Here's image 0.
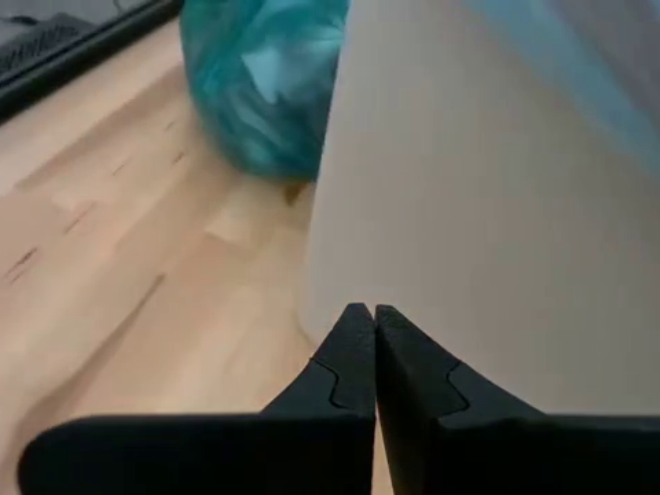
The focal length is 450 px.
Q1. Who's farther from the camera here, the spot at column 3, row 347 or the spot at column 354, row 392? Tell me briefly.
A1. I'd go with the spot at column 3, row 347.

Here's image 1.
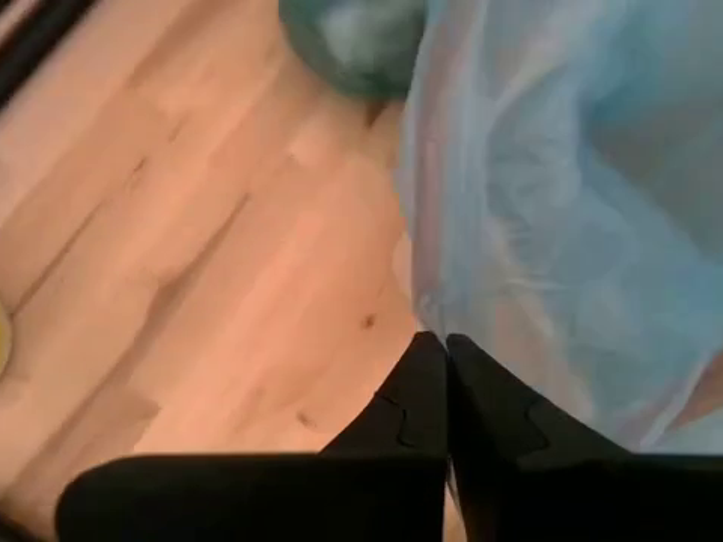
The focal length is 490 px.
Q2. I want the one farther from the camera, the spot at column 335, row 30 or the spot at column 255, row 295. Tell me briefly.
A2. I think the spot at column 255, row 295.

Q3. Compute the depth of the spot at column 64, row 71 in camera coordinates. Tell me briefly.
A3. That's 395 millimeters.

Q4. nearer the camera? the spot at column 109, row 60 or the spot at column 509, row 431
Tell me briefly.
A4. The spot at column 509, row 431 is closer to the camera.

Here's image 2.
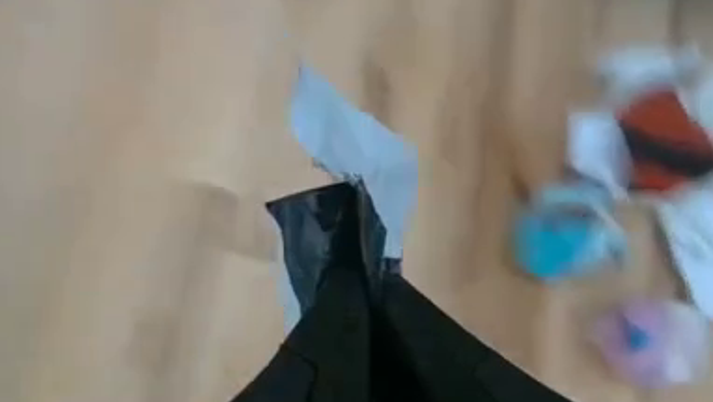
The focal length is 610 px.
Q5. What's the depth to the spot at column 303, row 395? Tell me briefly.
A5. 63 millimeters from the camera.

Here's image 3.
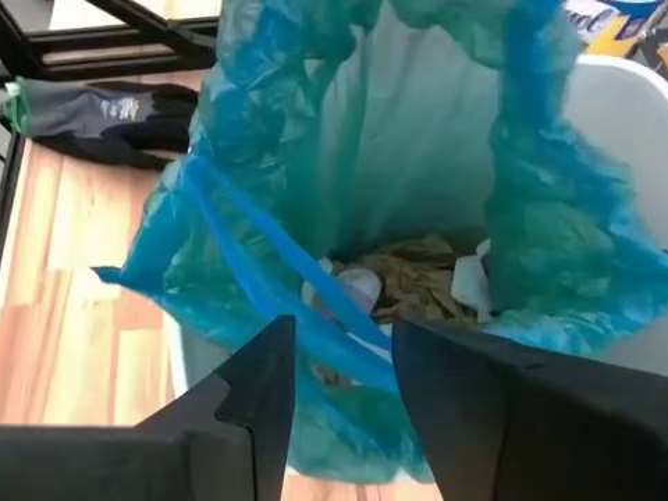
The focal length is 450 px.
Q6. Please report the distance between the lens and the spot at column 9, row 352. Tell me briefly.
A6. The spot at column 9, row 352 sits about 429 millimeters away.

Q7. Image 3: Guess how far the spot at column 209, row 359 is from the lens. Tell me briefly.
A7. Roughly 166 millimeters.

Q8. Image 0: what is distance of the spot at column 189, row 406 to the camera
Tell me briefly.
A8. Roughly 252 millimeters.

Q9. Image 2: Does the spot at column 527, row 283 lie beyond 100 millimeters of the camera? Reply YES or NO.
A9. YES

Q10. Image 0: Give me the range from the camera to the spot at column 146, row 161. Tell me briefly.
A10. Its depth is about 354 millimeters.

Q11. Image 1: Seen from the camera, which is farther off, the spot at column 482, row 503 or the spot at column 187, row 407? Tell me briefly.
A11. The spot at column 187, row 407 is deeper.

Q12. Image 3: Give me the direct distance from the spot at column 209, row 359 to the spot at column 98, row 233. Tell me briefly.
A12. The distance is about 391 millimeters.

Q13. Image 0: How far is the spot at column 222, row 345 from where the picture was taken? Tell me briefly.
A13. It's about 277 millimeters away.

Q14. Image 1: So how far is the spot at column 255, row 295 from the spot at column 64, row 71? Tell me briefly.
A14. Straight line: 225 millimeters.

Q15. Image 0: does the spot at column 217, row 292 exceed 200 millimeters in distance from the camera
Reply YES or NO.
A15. YES

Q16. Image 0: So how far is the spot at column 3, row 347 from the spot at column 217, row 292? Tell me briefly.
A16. They're about 122 millimeters apart.

